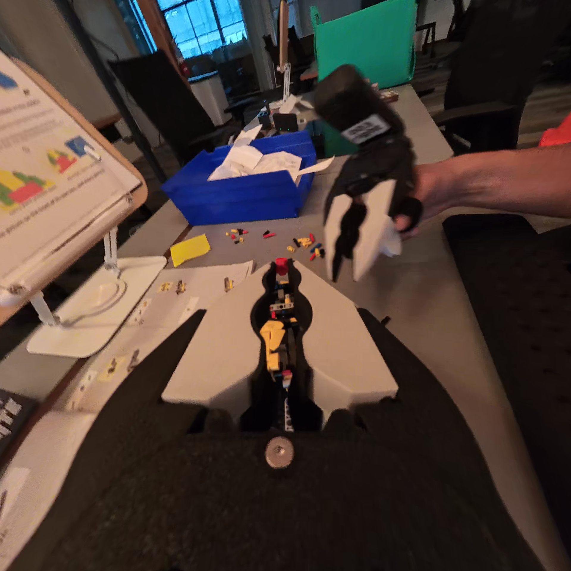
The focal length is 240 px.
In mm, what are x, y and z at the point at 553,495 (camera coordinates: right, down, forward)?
(177, 139, 159)

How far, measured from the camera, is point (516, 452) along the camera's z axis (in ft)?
0.608

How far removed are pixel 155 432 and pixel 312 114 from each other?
127.1 centimetres

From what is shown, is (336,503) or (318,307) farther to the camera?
(318,307)

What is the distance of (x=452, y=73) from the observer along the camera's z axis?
104.3cm

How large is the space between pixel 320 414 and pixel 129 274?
450mm

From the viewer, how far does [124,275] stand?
1.584ft

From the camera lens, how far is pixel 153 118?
1078 mm

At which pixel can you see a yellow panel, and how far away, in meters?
[190,249], 0.494 meters

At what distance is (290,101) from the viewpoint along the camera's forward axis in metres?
1.171

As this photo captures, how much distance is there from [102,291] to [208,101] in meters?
5.338

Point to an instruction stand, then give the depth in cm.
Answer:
(46, 185), 31.4 cm

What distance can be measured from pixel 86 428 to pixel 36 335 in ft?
0.901

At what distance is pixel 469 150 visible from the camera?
2.898ft

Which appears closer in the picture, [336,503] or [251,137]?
[336,503]

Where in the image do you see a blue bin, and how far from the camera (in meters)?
(241,191), 0.462 meters

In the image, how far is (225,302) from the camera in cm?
9.9

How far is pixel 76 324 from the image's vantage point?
1.334 ft

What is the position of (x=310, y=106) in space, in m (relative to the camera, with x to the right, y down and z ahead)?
(0.117, -0.841, 1.128)

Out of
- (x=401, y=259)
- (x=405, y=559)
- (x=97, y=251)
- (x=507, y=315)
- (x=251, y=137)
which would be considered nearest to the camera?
(x=405, y=559)
